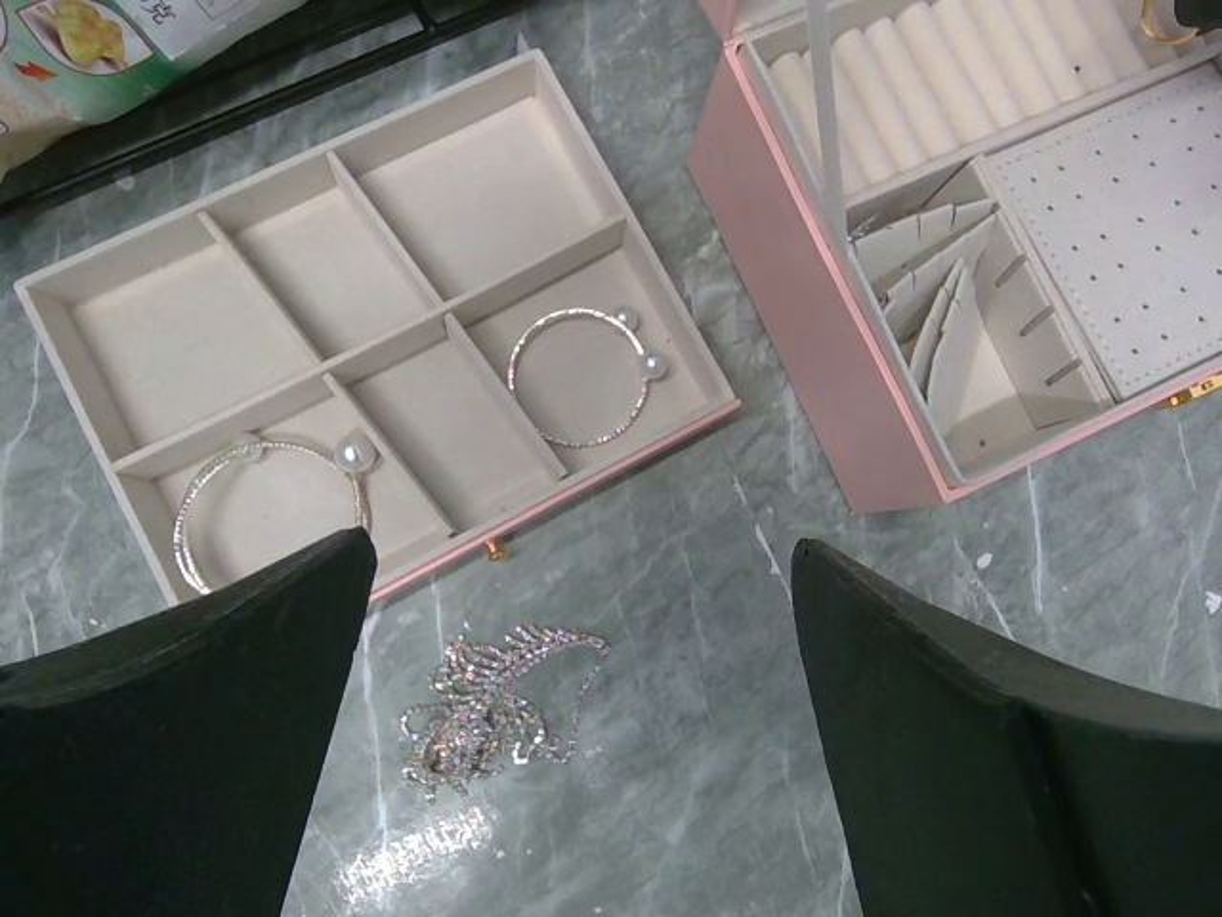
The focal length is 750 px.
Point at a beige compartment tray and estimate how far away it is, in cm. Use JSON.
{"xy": [373, 344], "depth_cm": 28.1}
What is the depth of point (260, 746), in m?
0.104
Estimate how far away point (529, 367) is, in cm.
31.0
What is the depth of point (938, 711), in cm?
8.3
